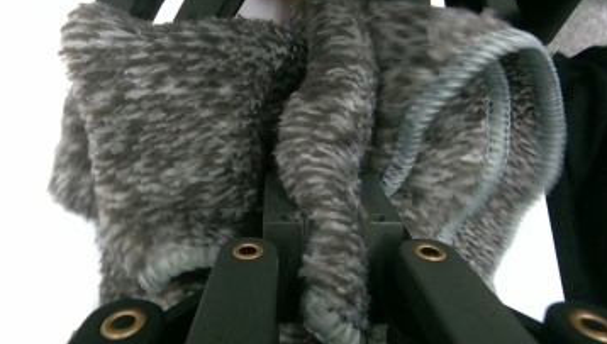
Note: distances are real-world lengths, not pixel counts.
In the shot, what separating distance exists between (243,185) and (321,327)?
0.039 m

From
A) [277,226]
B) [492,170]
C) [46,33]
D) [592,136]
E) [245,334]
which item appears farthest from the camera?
[592,136]

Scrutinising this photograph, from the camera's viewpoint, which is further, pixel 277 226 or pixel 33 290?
pixel 33 290

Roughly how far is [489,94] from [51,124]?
0.165 metres

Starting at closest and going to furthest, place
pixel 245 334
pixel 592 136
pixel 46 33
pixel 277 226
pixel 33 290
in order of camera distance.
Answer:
pixel 245 334 < pixel 277 226 < pixel 33 290 < pixel 46 33 < pixel 592 136

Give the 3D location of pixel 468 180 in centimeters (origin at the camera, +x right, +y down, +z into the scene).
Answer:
(4.2, 0.2, 9.7)

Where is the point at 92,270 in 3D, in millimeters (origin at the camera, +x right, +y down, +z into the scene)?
(-80, 37, 134)

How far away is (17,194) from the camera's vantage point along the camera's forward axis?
141 millimetres

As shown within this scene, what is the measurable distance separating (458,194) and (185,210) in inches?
2.75

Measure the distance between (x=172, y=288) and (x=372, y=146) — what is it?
0.204 ft

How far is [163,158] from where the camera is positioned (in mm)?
87

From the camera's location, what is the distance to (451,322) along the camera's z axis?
0.054m

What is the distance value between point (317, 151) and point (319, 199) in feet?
0.035

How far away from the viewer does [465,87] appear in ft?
0.303

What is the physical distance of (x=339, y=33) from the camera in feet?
0.293

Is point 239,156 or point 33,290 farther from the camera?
point 33,290

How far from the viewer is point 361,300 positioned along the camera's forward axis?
0.247 ft

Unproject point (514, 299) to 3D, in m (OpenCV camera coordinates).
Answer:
(0.079, 0.047, 0.141)

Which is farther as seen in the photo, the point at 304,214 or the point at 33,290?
the point at 33,290

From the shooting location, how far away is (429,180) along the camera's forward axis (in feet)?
0.325

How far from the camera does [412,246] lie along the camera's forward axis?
0.073 meters

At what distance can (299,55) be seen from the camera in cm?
9.7

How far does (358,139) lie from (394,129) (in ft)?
0.044
